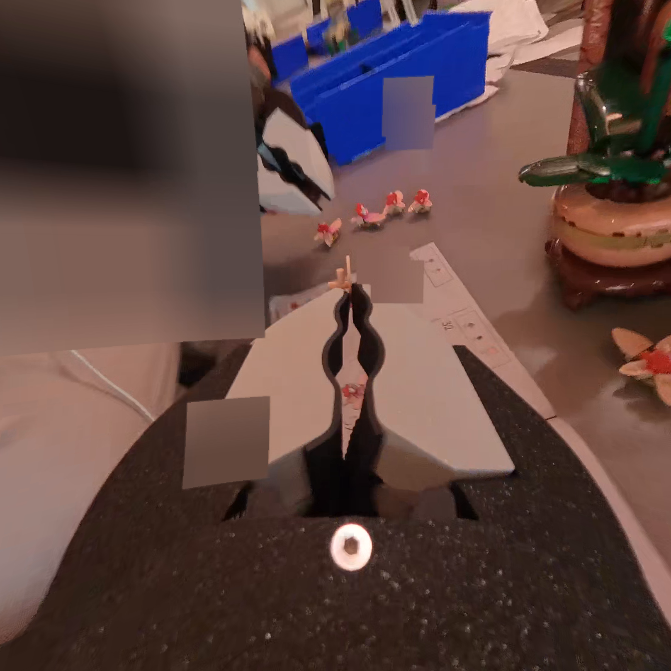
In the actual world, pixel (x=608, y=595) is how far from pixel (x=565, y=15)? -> approx 317.7 centimetres
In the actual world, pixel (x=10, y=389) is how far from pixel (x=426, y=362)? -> approx 20.7 centimetres
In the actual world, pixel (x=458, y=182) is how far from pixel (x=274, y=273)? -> approx 24.4 centimetres
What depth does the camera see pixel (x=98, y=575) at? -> Close to 5.4 centimetres.
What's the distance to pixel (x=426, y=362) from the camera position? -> About 8.8 centimetres from the camera.
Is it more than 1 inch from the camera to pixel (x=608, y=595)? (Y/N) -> Y
